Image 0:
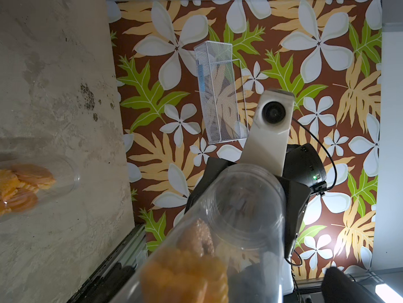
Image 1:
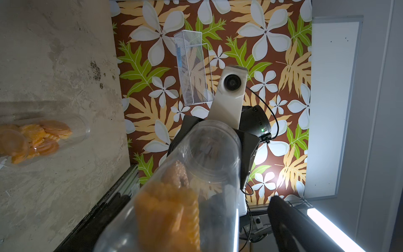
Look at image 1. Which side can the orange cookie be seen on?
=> Left.
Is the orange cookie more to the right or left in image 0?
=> Left.
